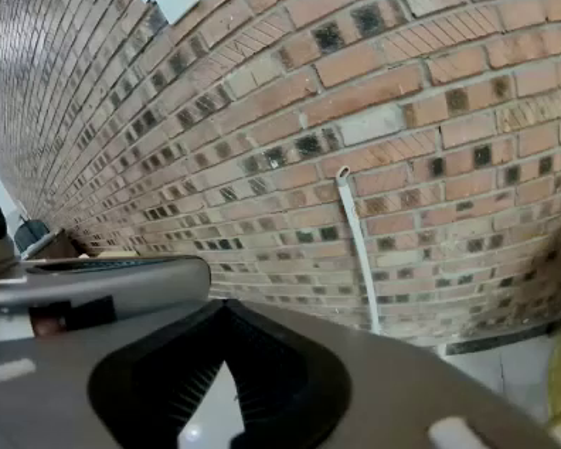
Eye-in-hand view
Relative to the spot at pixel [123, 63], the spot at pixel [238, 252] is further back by 0.357 m.
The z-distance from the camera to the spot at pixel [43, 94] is 0.489 m.
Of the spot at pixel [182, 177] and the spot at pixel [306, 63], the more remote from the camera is the spot at pixel [182, 177].
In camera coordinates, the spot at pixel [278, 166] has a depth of 0.492 m.
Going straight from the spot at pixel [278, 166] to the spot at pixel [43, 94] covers 1.161 m.
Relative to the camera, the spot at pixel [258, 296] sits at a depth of 0.877 m.
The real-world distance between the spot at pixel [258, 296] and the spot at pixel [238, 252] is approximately 0.252 m.
